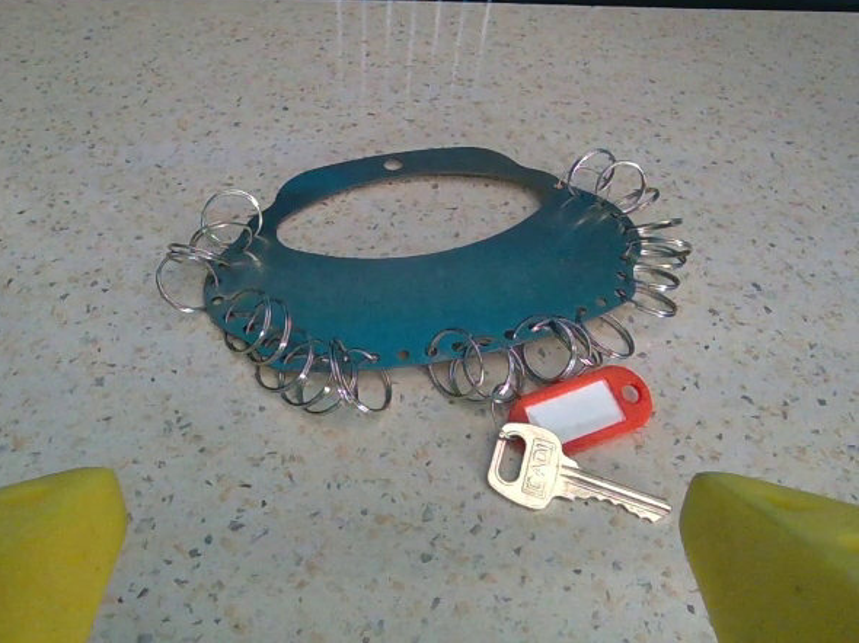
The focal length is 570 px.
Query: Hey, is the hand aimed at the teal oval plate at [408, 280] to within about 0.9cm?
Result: No.
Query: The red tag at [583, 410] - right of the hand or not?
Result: Yes.
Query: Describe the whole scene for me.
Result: A flat teal plate with a large oval opening lies on a pale speckled surface, with many metal rings threaded through holes along its edge. A red tag with a white label and a metal key lie by the near edge of the plate. Two yellow gripper fingers show at the bottom corners.
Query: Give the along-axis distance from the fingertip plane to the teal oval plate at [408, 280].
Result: 12.9cm.
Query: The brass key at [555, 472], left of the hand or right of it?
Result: Right.
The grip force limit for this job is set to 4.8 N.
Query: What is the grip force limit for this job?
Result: The grip force limit is 4.8 N.
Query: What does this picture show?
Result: It shows a teal key holder plate with metal rings, along with a key and a red tag, on a speckled surface in front of two yellow gripper fingers.
